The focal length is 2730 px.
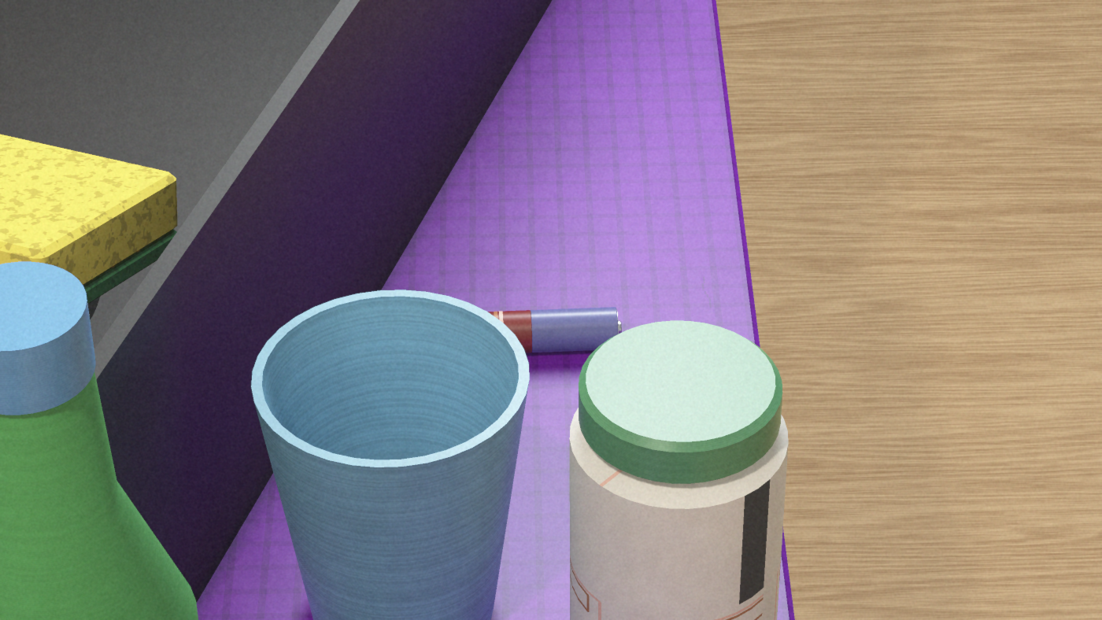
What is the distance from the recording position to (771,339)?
226.7cm

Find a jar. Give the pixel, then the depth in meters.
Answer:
(677, 477), 0.729 meters

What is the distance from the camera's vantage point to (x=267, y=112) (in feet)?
2.68

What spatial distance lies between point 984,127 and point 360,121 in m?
1.69

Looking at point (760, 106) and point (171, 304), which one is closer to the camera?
point (171, 304)

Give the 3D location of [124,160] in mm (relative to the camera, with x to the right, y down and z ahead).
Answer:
(-156, -55, 1001)

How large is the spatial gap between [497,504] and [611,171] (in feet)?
0.83

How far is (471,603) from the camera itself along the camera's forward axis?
793mm

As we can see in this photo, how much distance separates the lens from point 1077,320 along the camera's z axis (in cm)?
228.5

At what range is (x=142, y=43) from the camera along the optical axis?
3.488 feet

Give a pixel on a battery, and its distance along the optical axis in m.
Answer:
(561,328), 0.908 m

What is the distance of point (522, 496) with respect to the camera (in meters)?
0.86

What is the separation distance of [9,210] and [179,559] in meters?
0.12

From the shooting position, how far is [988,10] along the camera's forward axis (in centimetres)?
266.7

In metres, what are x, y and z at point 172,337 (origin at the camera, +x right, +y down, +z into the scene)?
(-0.106, 0.008, 0.766)

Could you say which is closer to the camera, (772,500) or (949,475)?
(772,500)

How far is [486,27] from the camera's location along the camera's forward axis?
3.310 ft

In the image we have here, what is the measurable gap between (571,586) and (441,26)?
0.25 metres

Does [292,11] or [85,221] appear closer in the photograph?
[85,221]
